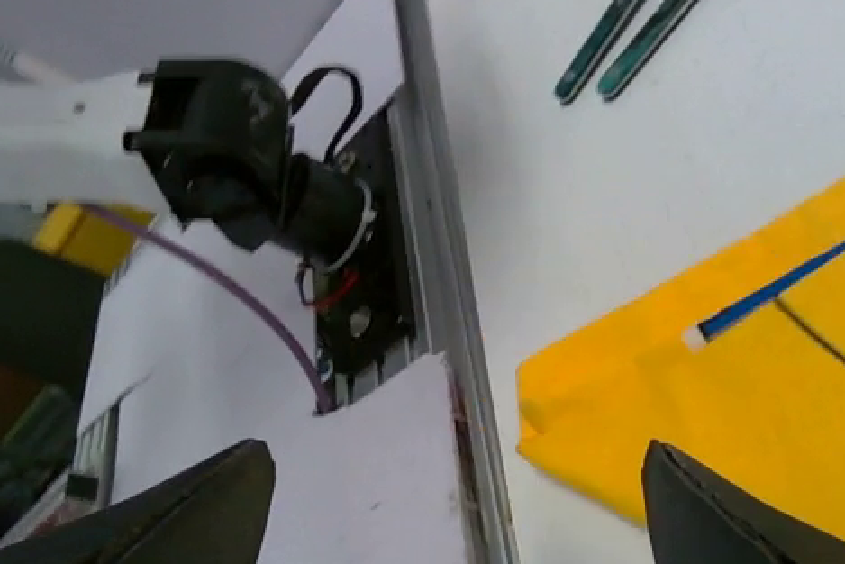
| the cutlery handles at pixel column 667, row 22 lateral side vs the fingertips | right |
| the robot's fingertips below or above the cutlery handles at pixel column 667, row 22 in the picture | below |
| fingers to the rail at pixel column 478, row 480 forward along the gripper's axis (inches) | 3.8 |
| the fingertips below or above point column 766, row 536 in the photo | above |
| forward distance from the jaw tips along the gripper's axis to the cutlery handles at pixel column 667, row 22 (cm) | 26.4 |
